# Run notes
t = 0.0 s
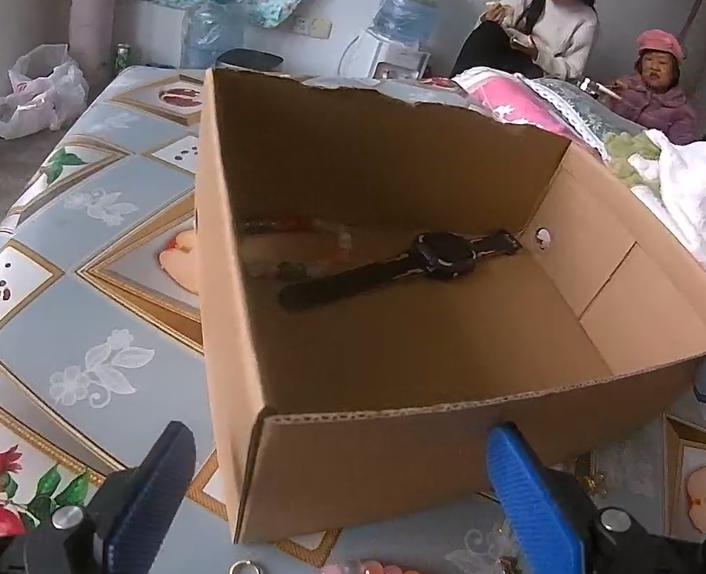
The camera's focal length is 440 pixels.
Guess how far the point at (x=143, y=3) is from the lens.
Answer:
56.2 inches from the camera.
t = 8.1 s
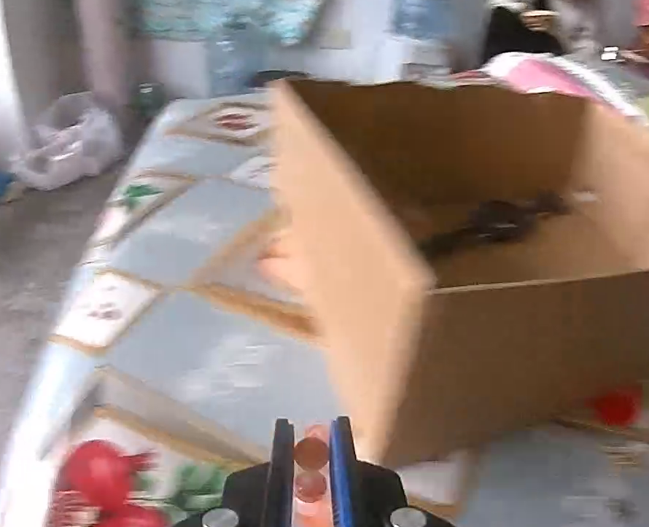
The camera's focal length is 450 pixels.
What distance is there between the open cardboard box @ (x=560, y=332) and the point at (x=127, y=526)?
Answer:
My estimate is 7.9 inches.
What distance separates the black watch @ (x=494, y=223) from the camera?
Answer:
About 13.3 inches.
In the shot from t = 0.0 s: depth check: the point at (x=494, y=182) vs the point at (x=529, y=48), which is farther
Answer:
The point at (x=529, y=48) is more distant.
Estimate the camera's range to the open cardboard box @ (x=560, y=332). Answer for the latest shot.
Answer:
Its depth is about 6.0 inches.
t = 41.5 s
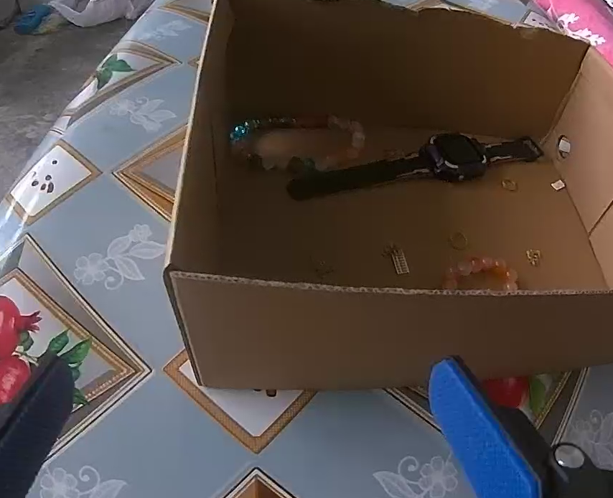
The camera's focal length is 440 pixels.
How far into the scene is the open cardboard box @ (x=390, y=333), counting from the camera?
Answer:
It's roughly 6.1 inches from the lens.
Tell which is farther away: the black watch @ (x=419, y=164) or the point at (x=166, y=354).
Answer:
The farther one is the black watch @ (x=419, y=164).
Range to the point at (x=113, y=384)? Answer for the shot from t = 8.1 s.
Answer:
The camera is 8.7 inches from the point at (x=113, y=384).
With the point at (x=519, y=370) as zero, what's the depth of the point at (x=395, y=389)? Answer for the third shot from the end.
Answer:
Looks like -1.5 inches.
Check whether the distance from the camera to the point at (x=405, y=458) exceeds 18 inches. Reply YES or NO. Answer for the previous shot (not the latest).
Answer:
NO
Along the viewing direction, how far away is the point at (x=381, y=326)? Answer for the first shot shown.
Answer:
About 10.2 inches.
